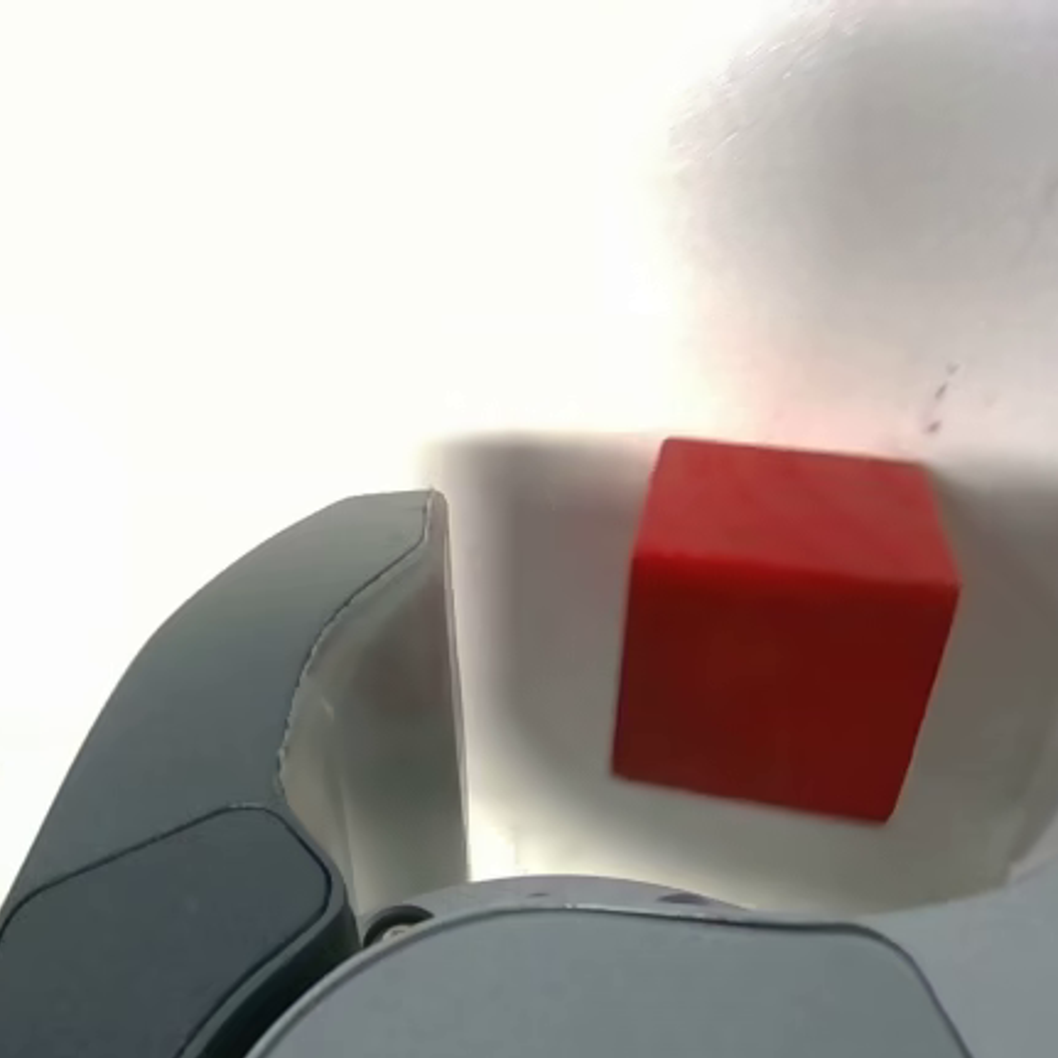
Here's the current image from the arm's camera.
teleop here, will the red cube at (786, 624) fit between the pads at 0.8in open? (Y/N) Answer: N
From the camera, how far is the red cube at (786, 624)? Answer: 12.2cm
